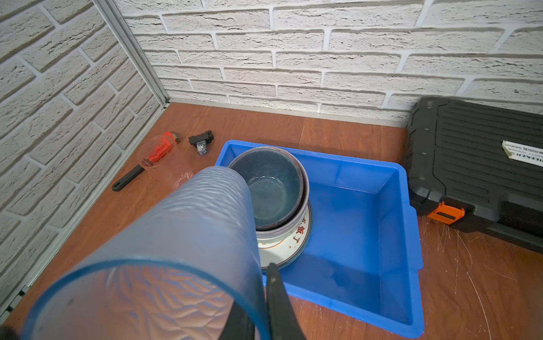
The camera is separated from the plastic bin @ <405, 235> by 28.6 cm.
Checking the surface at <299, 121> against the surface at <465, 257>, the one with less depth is the surface at <465, 257>.
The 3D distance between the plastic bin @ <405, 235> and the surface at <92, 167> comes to 81.8 cm.
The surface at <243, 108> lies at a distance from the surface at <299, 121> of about 20.4 cm.
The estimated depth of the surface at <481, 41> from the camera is 35.7 cm.
